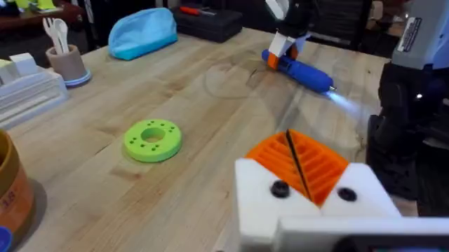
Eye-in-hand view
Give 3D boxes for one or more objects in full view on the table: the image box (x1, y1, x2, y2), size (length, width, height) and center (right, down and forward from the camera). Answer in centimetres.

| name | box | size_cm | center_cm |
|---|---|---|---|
| lime green ring | [123, 119, 182, 162] | [8.6, 8.1, 2.1] | [-11.2, 2.6, 40.5] |

